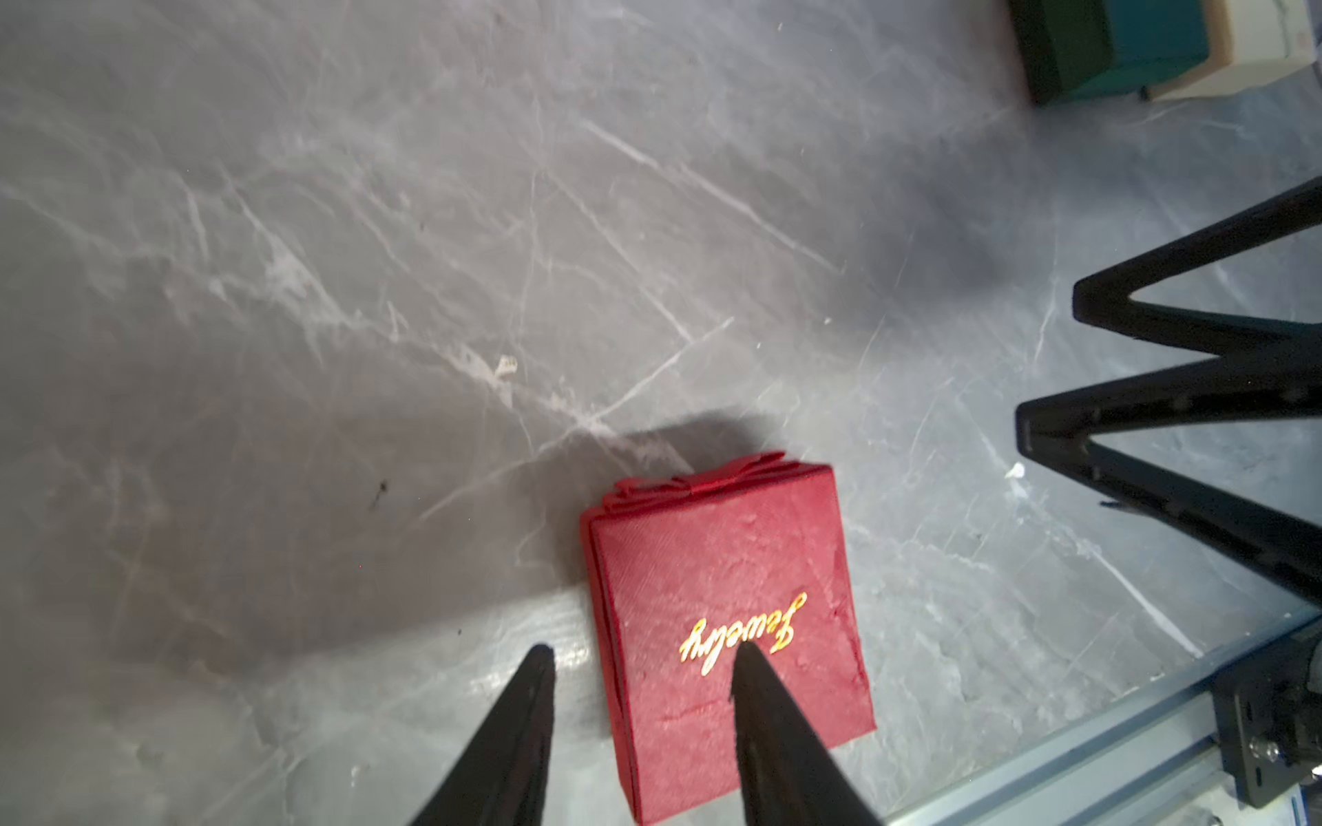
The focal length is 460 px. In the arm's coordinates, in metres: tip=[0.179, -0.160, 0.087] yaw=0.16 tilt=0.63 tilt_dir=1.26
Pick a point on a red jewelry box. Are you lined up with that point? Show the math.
Red jewelry box: at (713, 552)
Spot straight below the gripper: (601, 601)
Offset right in the image ≈ 0.034 m
Offset up in the image ≈ 0.012 m
Image right, in the arm's axes = (cos(yaw), sin(yaw)) = (cos(0.16), sin(0.16)) = (0.987, 0.159)
Image up, in the arm's axes = (-sin(yaw), cos(yaw)) = (-0.159, 0.987)
Move = offset right · image right + offset up · image up = 0.034 · (0.987, 0.159) + 0.012 · (-0.159, 0.987) = (0.032, 0.017) m
Goal = tip + move = (0.179, -0.160) + (0.032, 0.017) = (0.211, -0.143) m
Distance to move = √(0.032² + 0.017²) = 0.036 m
Lined up (within 0.02 m)? 0.036 ≥ 0.02, so no
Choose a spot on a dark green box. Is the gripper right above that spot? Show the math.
Dark green box: at (1099, 47)
Spot straight below the gripper: (601, 601)
Offset right in the image ≈ 0.234 m
Offset up in the image ≈ 0.216 m
Image right, in the arm's axes = (cos(yaw), sin(yaw)) = (cos(0.16), sin(0.16)) = (0.987, 0.159)
Image up, in the arm's axes = (-sin(yaw), cos(yaw)) = (-0.159, 0.987)
Move = offset right · image right + offset up · image up = 0.234 · (0.987, 0.159) + 0.216 · (-0.159, 0.987) = (0.197, 0.250) m
Goal = tip + move = (0.179, -0.160) + (0.197, 0.250) = (0.376, 0.090) m
Distance to move = √(0.197² + 0.250²) = 0.318 m
Lined up (within 0.02 m)? 0.318 ≥ 0.02, so no
